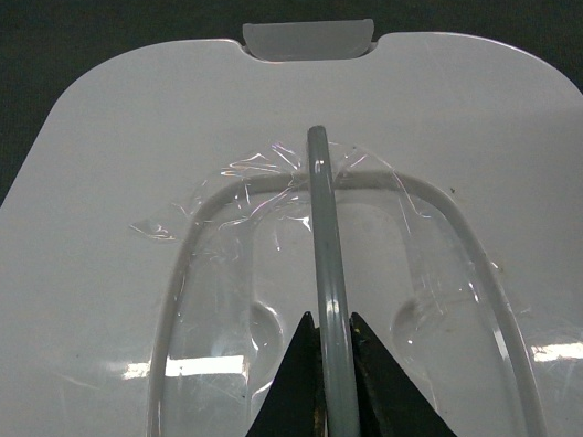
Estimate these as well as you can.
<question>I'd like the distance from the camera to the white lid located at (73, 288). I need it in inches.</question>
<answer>The white lid located at (73, 288) sits about 5.2 in away.</answer>
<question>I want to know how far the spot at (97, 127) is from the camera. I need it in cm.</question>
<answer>18.4 cm, roughly.</answer>
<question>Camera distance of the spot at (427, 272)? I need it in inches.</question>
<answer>The depth is 5.3 in.</answer>
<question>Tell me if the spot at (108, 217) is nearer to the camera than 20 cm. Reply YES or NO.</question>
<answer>YES</answer>
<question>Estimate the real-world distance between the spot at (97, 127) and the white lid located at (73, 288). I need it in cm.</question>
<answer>8.0 cm or so.</answer>
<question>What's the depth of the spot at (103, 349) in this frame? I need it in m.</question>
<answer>Roughly 0.120 m.</answer>
